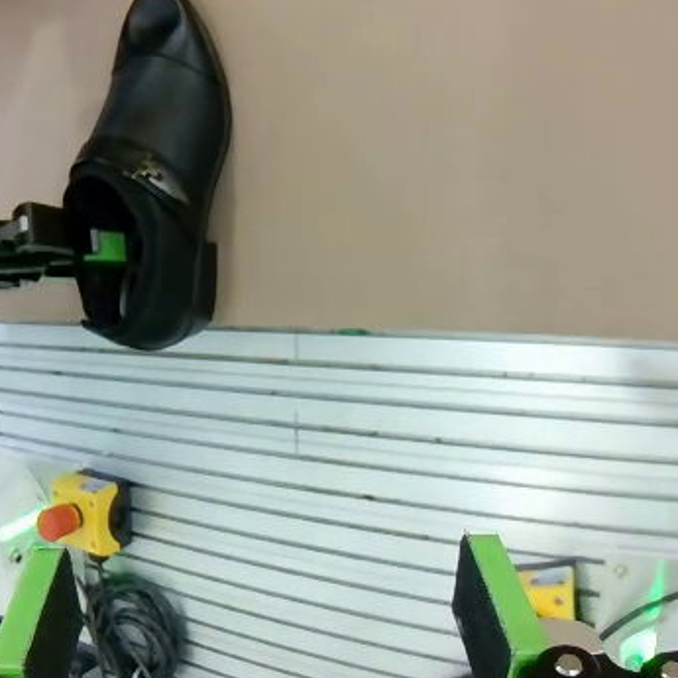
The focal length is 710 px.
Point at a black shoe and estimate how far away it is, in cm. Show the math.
Pixel: (152, 158)
Edges: (77, 160), (220, 173)
Size in the image = sqrt((220 - 77)**2 + (173 - 160)**2) = 144 px
Actual size ~ 10.0 cm
Depth = focal length * actual size / size in the image = 710 * 10.0 / 144 = 49.3 cm
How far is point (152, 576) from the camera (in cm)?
79.4
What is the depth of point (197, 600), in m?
0.76
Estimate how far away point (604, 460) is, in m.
0.52
